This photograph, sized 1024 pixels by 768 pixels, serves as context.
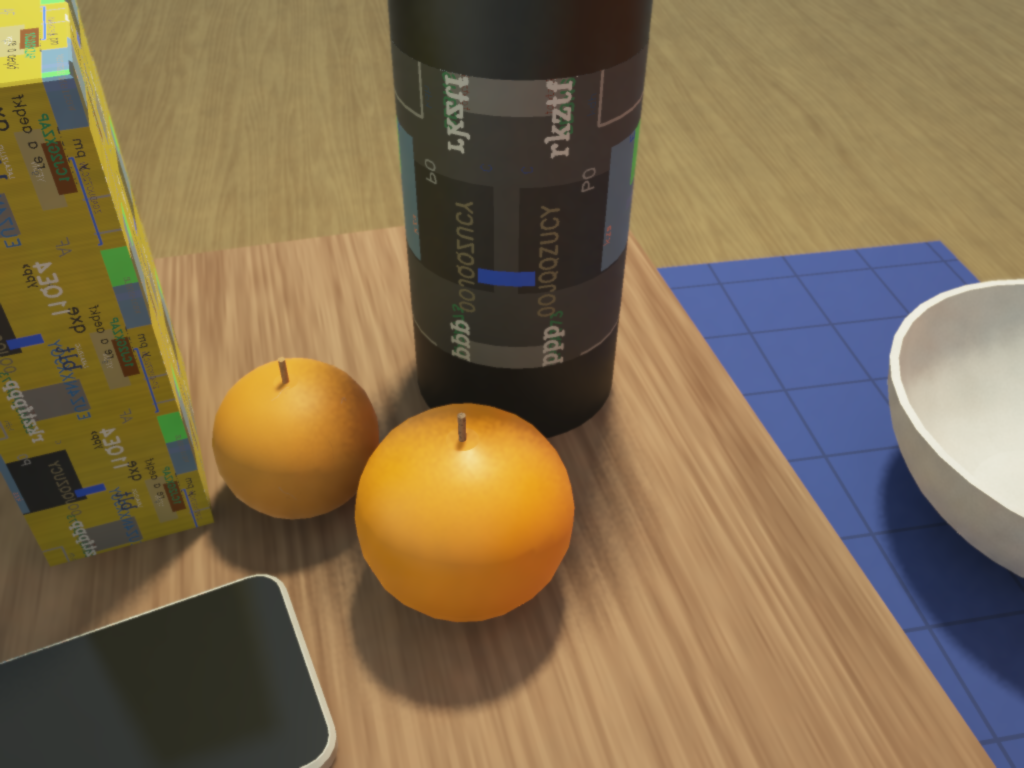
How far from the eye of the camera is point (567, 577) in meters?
0.33

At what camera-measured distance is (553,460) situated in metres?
0.30

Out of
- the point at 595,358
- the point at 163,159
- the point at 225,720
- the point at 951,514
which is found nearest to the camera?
the point at 225,720

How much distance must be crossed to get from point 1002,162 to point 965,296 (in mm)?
1857

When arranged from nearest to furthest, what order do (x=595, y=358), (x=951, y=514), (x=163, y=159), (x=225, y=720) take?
(x=225, y=720)
(x=951, y=514)
(x=595, y=358)
(x=163, y=159)

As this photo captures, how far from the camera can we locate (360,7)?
262.9 cm

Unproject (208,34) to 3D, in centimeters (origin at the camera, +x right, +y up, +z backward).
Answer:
(-81.5, 93.9, -246.5)

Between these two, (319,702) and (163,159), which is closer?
(319,702)

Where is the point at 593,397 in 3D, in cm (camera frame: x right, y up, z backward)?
(3.4, -0.6, -38.5)

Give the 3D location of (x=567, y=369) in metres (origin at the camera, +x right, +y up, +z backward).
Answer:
(0.022, 0.006, -0.362)

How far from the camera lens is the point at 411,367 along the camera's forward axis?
0.42 metres

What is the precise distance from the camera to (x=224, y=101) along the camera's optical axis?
215.2 centimetres

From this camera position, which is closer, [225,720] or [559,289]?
[225,720]

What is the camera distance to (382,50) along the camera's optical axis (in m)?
2.39

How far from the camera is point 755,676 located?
0.30 meters

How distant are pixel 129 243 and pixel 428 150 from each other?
0.327 ft

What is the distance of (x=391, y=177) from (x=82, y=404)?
5.425 feet

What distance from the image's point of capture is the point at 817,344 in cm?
43.5

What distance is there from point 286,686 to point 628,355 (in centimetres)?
21.4

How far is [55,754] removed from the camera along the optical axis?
271 mm

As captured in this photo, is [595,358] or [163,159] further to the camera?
[163,159]

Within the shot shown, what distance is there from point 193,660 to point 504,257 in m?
0.17

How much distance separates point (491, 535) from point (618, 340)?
0.18 metres
